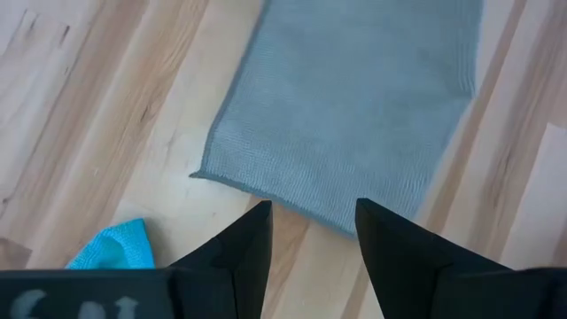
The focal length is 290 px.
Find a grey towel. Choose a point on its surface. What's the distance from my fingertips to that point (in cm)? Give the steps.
Where the fingertips would meet: pixel (312, 212), depth ≈ 11.0 cm
Grey towel: pixel (351, 92), depth ≈ 20.9 cm
Ahead = object depth - fingertip depth = 20.9 - 11.0 = 9.9 cm
Right of the fingertips ≈ 3.7 cm
Down from the fingertips ≈ -7.0 cm
Straight-line distance = sqrt(ahead^2 + right^2 + down^2) = sqrt(9.9^2 + 3.7^2 + (-7.0)^2) = 12.7 cm
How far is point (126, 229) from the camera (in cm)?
18.9
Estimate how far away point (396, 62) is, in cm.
21.0
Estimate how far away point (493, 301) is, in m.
0.044
